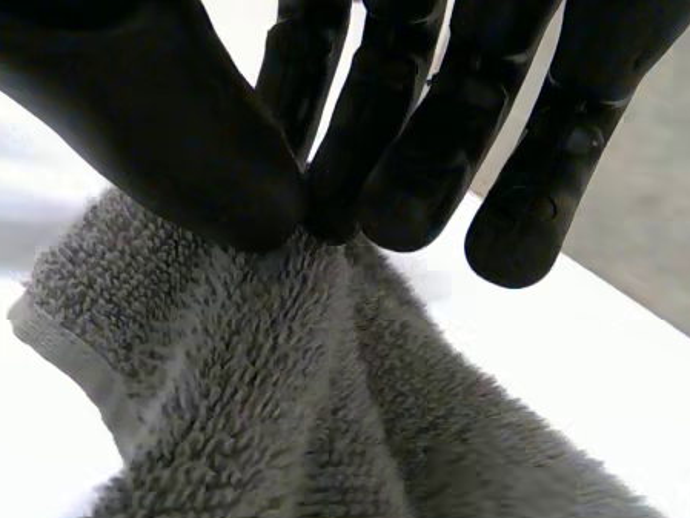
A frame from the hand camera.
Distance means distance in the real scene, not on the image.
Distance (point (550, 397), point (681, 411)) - 12.1 centimeters.
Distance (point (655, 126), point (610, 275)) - 16.8 centimeters.
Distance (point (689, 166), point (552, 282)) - 18.0 centimeters.
